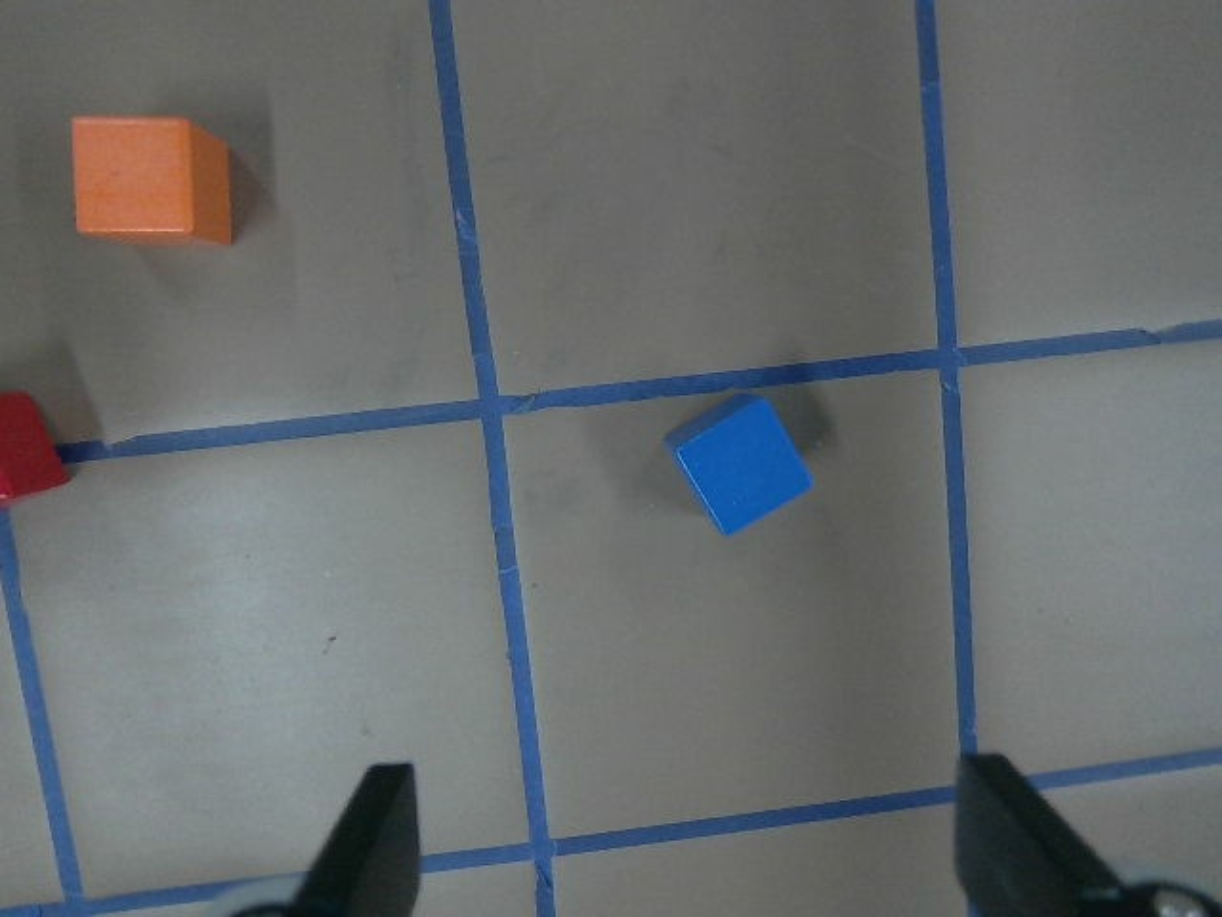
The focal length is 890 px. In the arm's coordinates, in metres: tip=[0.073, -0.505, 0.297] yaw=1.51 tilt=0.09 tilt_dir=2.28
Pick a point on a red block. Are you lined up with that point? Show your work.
Red block: pixel (31, 469)
Going straight down, the gripper lands at: (602, 543)
Error right in the picture ~ -0.265 m
Error up in the picture ~ 0.048 m
Picture right, in the arm's axes = (cos(yaw), sin(yaw)) = (cos(1.51), sin(1.51)) = (0.061, 0.998)
Picture up, in the arm's axes = (-sin(yaw), cos(yaw)) = (-0.998, 0.061)
Move = error right * picture right + error up * picture up = -0.265 * (0.061, 0.998) + 0.048 * (-0.998, 0.061) = (-0.064, -0.262) m
Target = tip + move = (0.073, -0.505) + (-0.064, -0.262) = (0.009, -0.767) m
Distance to move = sqrt((-0.064)**2 + (-0.262)**2) = 0.270 m
Lined up (within 0.02 m)? 0.270 >= 0.02, so no
